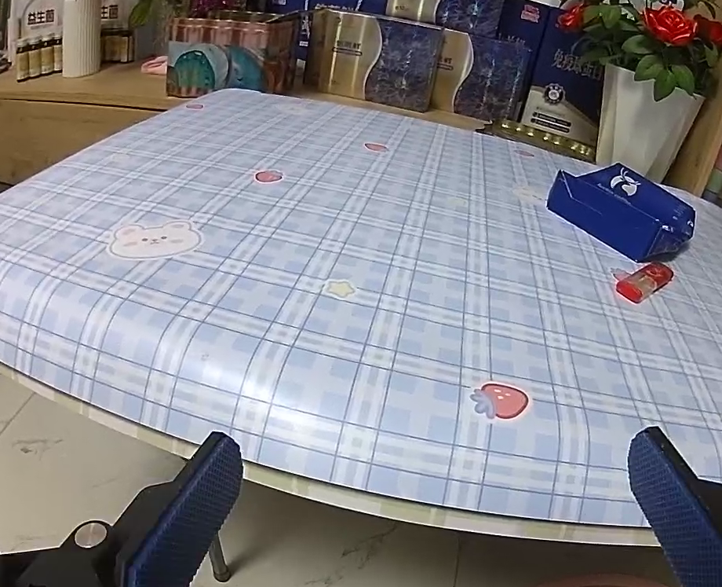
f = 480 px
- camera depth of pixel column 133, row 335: 236mm.
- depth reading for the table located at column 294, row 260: 311mm.
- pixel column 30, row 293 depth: 248mm.
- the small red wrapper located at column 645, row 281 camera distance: 343mm.
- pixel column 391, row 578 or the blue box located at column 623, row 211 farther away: Pixel column 391, row 578.
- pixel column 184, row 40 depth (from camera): 709mm.
